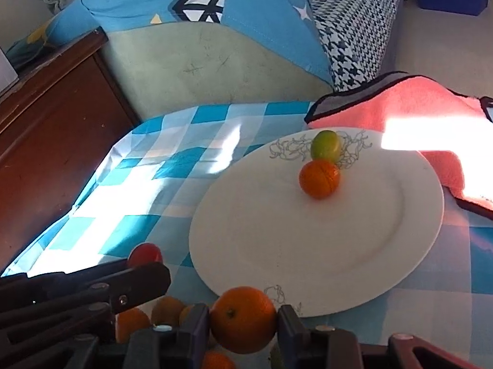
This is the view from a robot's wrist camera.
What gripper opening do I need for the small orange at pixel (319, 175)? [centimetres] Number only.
3.2

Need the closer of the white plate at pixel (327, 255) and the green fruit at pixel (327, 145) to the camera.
white plate

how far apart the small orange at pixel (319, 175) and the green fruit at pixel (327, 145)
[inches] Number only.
1.6

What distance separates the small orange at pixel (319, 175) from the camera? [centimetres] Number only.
27.6

